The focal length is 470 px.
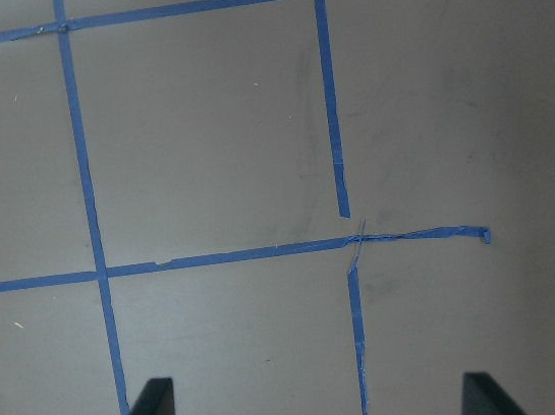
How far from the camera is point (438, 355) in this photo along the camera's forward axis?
46.4 centimetres

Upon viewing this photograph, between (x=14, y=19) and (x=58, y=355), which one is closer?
(x=14, y=19)

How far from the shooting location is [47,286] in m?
0.468

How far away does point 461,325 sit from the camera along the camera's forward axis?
0.461 metres

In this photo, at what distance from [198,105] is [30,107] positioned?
0.527ft

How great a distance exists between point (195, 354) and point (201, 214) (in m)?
0.142

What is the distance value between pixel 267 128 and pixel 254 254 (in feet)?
0.400

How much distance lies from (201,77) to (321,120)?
11.9 centimetres

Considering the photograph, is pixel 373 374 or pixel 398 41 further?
pixel 373 374

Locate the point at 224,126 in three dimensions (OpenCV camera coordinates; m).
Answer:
(-0.050, -0.077, 0.449)

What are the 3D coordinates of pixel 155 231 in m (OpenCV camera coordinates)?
(-0.119, 0.023, 0.460)

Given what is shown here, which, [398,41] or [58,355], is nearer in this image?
[398,41]

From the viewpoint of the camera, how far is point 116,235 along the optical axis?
0.461 meters

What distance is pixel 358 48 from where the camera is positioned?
439 mm

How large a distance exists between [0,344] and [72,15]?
1.086 feet

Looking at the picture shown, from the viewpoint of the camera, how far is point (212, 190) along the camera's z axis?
1.494ft

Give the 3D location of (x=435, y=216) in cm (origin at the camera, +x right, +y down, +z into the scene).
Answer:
(15.1, 0.8, 45.2)

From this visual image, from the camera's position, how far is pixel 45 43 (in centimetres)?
44.6

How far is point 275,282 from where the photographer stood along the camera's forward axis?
0.462 metres

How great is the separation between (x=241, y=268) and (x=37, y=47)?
28.4 centimetres

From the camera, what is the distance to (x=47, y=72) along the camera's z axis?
1.472 feet
